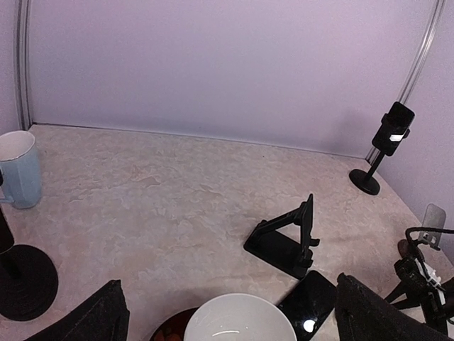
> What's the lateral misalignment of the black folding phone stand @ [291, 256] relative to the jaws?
10.8 cm right.
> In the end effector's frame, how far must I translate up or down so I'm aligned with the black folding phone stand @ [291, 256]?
22.0 cm down.
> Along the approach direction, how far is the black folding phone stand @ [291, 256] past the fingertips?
23.5 cm.
